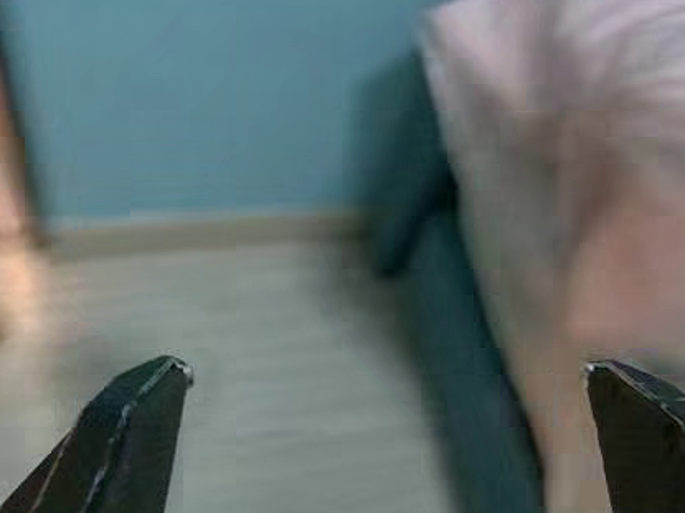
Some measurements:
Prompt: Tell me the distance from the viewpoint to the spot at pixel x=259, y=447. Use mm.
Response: 842 mm

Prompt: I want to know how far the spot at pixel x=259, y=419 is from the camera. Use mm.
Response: 862 mm

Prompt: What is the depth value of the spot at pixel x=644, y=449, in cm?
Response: 9.0 cm

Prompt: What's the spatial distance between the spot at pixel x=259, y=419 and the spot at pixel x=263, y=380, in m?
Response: 0.057 m

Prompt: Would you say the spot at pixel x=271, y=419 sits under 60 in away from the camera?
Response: yes

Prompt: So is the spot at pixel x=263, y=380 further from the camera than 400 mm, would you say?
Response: yes

